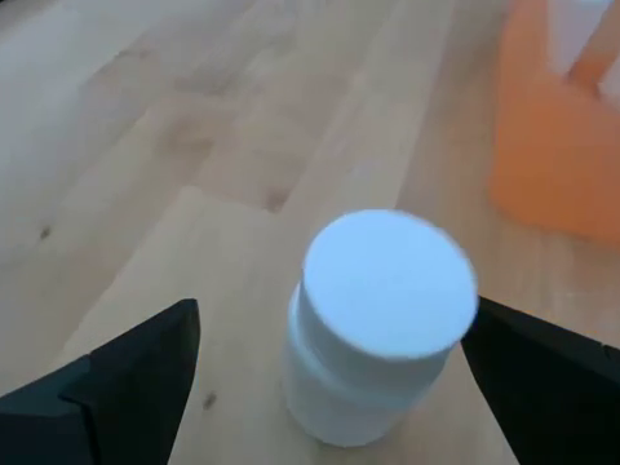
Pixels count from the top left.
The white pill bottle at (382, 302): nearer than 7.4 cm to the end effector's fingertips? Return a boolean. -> True
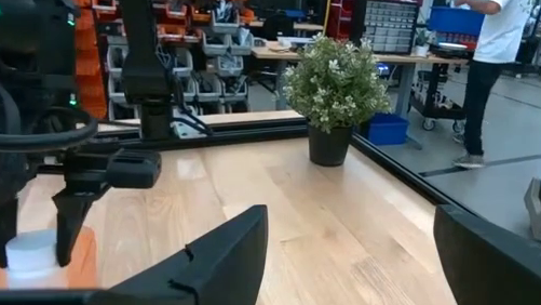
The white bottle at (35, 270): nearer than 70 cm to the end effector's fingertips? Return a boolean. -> True
